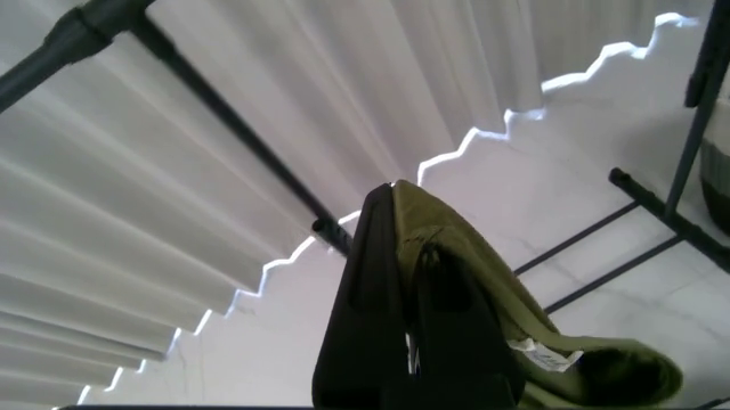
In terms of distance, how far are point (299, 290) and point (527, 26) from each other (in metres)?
1.267

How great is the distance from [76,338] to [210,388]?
567 mm

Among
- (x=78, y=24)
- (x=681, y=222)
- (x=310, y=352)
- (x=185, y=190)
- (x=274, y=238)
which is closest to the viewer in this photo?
(x=78, y=24)

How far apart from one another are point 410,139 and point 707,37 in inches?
33.89

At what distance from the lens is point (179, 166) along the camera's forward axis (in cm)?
113.2

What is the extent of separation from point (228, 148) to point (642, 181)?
1296 mm

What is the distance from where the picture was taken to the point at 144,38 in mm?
345

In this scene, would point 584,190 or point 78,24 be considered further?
point 584,190

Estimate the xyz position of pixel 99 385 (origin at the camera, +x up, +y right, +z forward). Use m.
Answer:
(-0.838, -1.244, 1.678)

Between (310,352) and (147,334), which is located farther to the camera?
(147,334)

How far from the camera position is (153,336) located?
1589mm

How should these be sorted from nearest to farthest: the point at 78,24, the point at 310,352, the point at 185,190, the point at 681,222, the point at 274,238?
the point at 78,24 → the point at 681,222 → the point at 185,190 → the point at 310,352 → the point at 274,238

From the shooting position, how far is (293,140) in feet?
4.005

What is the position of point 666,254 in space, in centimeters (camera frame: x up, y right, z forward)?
(-13.4, 83.0, 100.6)

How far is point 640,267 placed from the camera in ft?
3.340

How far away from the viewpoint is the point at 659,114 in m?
1.228

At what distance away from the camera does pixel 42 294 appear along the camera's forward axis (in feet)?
4.117

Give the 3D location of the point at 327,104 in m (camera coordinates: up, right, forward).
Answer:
(0.327, -0.121, 1.170)

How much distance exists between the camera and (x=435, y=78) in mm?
1230

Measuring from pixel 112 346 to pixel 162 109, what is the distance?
113.8 cm

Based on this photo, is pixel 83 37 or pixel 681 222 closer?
pixel 83 37

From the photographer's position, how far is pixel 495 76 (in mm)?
1288

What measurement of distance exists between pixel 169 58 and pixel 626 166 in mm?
1323
